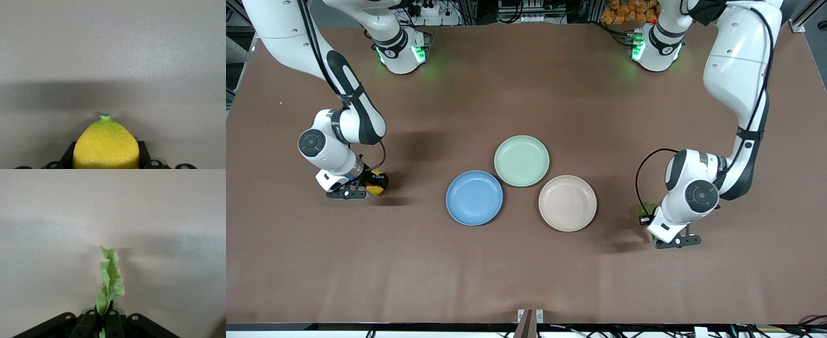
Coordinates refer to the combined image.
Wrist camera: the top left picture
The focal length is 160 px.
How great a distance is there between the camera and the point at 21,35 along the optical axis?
156 mm

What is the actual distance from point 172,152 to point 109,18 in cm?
14.8

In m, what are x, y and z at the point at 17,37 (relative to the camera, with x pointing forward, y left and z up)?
(0.156, 0.090, 0.045)

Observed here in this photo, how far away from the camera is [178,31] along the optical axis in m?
0.152

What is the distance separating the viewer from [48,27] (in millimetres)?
155

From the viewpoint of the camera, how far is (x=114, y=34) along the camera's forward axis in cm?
15.4

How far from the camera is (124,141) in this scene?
121mm

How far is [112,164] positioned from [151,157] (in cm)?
7.0

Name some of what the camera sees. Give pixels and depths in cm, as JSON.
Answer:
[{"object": "small yellow lemon", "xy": [104, 155], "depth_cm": 10.9}]

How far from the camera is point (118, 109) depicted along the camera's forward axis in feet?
0.517

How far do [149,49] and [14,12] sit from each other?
0.133 metres

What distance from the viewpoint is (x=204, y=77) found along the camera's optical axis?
0.505 feet

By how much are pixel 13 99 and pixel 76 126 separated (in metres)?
0.067

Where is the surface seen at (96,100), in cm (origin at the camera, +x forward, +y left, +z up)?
(15.8, 1.6, -1.6)

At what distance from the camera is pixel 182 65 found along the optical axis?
0.504ft
